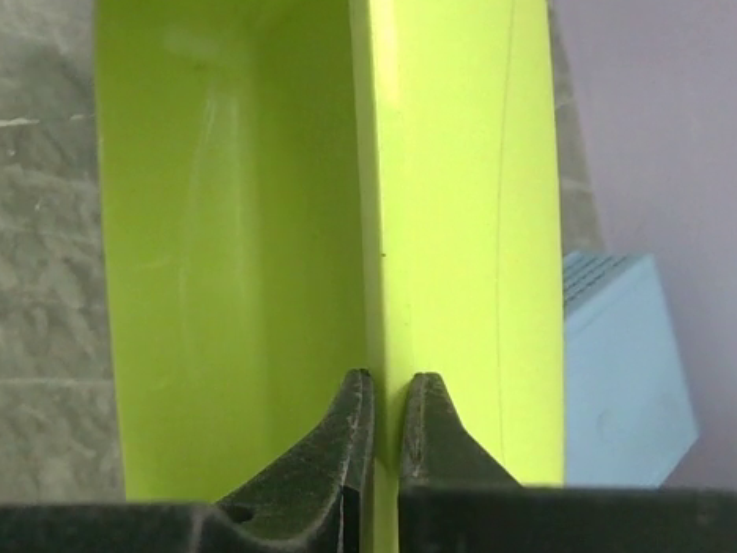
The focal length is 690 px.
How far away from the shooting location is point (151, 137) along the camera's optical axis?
12.94 inches

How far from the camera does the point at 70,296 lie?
37.5 centimetres

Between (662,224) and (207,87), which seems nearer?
(207,87)

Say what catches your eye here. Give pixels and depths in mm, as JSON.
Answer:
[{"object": "lime green container", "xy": [221, 210], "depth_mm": 328}]

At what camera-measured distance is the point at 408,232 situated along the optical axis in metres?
0.140

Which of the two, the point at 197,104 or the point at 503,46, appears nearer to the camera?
the point at 503,46

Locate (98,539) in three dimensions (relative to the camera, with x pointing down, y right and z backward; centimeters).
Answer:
(1.3, -1.3, -3.3)

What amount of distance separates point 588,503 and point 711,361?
0.699 meters

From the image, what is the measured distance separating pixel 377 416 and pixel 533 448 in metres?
0.087

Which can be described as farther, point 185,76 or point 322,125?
point 185,76

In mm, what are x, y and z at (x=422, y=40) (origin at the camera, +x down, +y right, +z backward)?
(-51, 12, -149)

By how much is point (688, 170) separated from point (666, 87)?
0.079 m

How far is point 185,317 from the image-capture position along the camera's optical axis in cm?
34.0

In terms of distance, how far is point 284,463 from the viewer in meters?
0.093

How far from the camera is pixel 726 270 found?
2.005ft

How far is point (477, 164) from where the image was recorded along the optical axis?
0.533ft

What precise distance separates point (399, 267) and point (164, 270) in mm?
227

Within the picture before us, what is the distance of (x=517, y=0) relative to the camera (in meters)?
0.182
